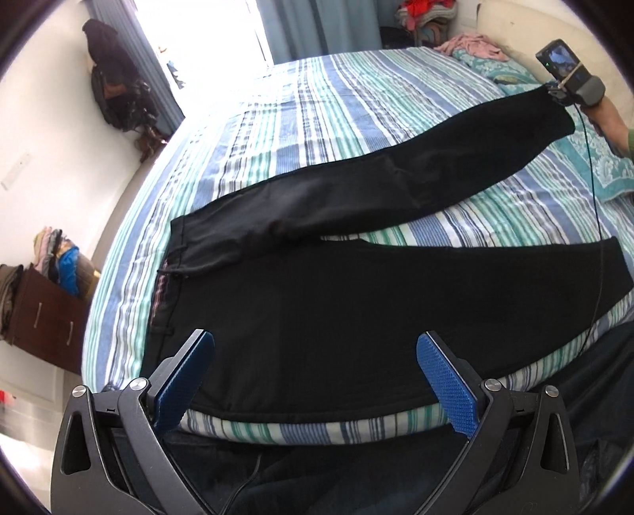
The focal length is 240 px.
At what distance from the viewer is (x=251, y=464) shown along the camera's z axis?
22.1 cm

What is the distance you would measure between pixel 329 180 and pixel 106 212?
211.1cm

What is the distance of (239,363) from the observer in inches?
10.09

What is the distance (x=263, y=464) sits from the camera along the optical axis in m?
0.223

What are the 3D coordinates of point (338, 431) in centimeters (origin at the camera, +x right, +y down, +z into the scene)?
(2.6, 17.6, 21.0)

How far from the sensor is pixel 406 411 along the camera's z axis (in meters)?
0.206

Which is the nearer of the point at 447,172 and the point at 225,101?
the point at 447,172

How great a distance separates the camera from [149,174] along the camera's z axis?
64.8 cm

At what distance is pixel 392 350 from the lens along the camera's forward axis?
9.46 inches

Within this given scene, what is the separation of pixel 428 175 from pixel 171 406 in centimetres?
43.1

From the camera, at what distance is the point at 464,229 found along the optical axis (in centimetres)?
30.8

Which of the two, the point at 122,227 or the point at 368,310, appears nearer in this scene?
the point at 368,310

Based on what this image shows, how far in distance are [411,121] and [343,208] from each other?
15.78 inches

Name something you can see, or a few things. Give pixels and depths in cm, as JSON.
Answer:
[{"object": "black pants", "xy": [357, 309], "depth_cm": 27.1}, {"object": "striped bed", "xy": [317, 119], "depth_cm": 58.1}]

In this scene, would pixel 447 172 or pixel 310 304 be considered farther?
pixel 447 172

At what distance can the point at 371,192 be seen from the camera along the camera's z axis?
0.370m

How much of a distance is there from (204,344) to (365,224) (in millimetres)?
282

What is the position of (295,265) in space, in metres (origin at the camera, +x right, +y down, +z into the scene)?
(-0.024, 0.003, 0.314)
